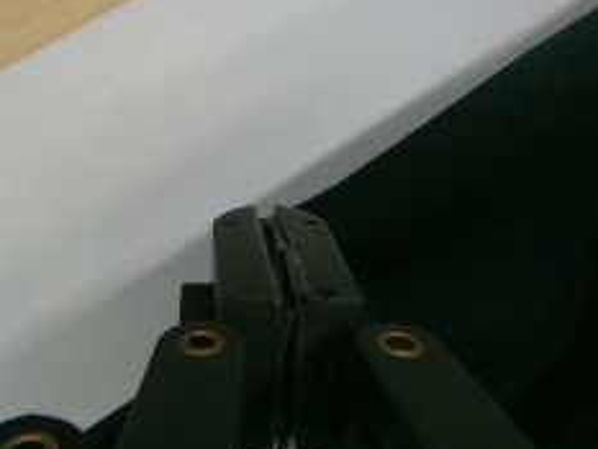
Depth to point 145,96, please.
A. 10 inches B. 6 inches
A
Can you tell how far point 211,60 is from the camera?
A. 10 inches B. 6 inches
A
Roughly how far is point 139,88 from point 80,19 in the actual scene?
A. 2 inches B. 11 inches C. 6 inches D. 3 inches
D
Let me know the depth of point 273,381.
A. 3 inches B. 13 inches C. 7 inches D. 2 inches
A
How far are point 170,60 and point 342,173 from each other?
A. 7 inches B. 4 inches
B
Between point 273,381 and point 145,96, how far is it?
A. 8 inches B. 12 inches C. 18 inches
A
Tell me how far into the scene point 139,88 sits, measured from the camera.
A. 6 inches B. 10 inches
B
